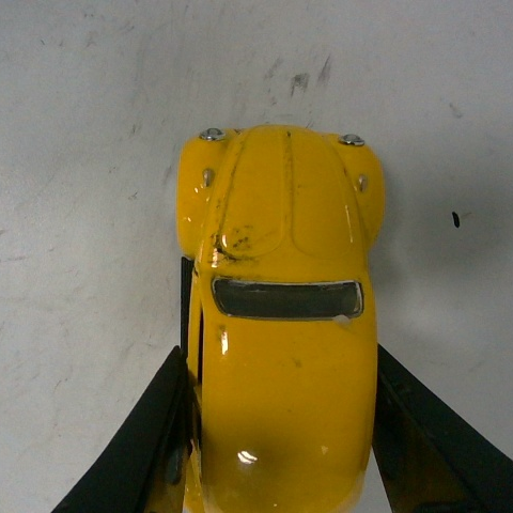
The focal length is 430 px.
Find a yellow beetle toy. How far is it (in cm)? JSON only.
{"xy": [283, 320], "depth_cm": 7.9}
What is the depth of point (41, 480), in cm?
12.2
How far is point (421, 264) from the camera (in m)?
0.120
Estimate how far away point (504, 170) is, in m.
0.119
